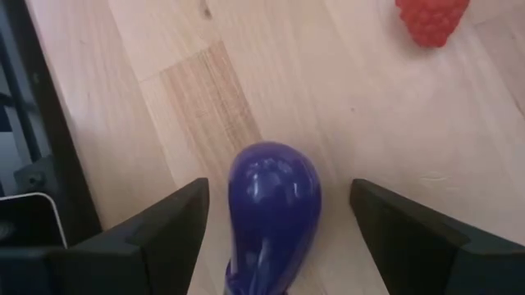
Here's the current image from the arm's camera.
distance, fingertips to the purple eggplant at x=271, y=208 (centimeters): 2.1
